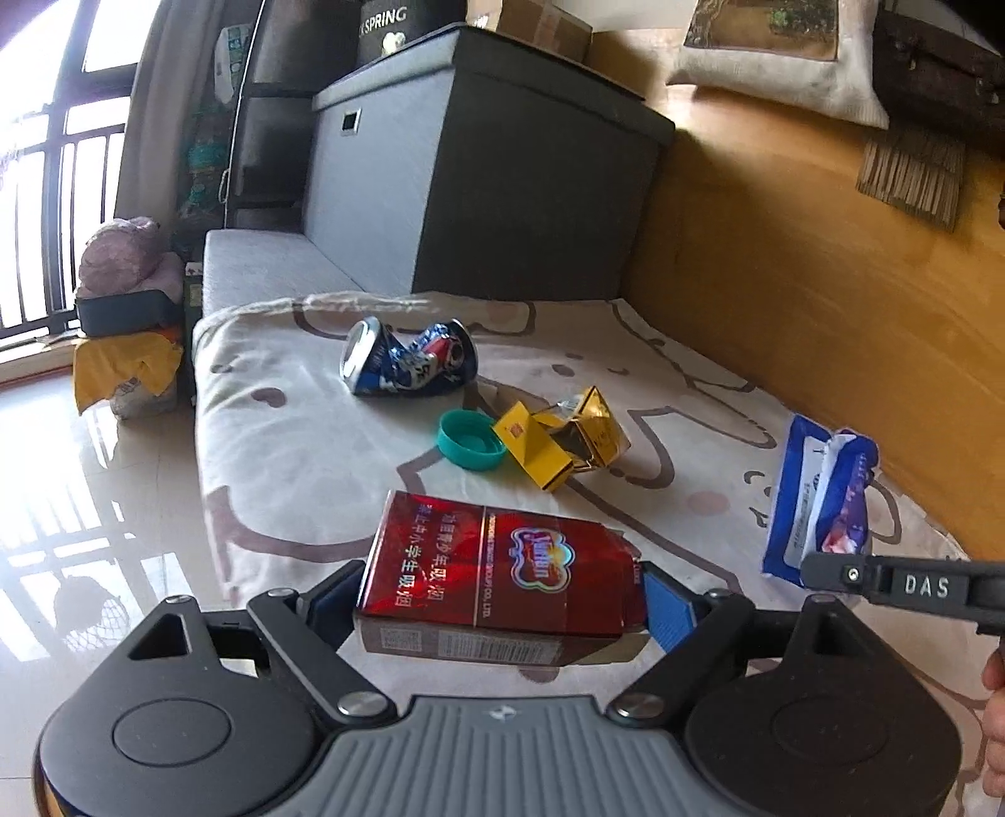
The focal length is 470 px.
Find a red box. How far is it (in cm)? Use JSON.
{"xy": [448, 563], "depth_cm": 12.2}
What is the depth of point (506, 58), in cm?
36.2
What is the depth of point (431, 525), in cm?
13.1
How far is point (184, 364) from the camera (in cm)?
108.6
